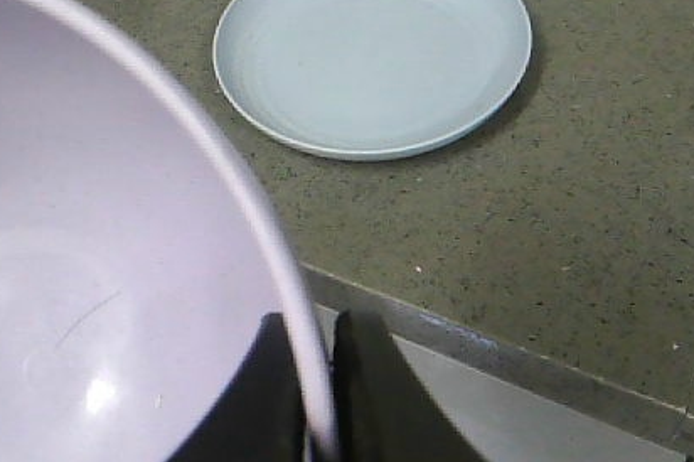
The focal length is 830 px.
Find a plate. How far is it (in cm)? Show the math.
Position in the image: (368, 49)
Edge pixels: (214, 48), (529, 48)
Span in the image = 529 - 214 = 315 px
Physical span ≈ 21.7 cm
Distance from the camera = focal length * physical span / span in the image = 830 * 21.7 / 315 = 57.2 cm
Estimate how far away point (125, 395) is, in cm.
15.7
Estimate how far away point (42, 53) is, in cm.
13.4
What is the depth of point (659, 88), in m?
0.560
